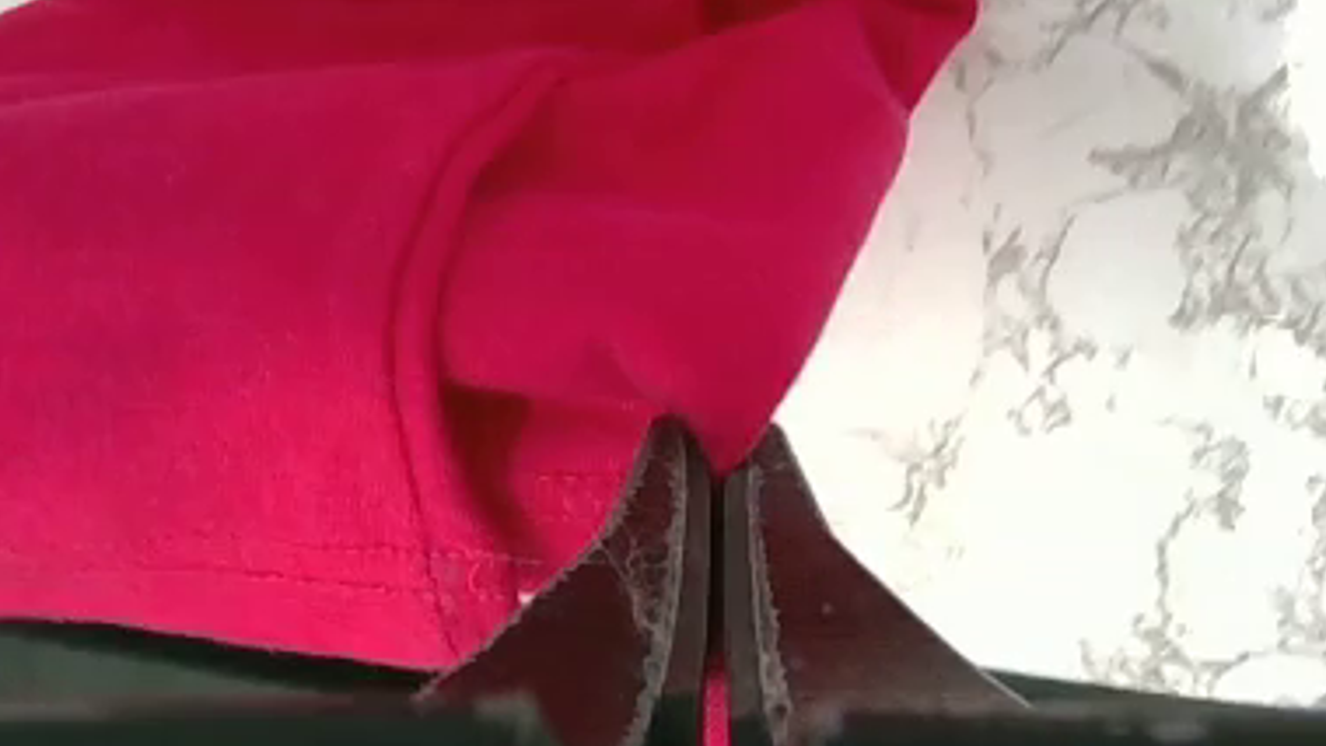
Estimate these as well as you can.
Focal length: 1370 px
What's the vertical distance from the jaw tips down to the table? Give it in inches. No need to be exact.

5

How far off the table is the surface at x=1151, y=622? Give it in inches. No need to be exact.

0

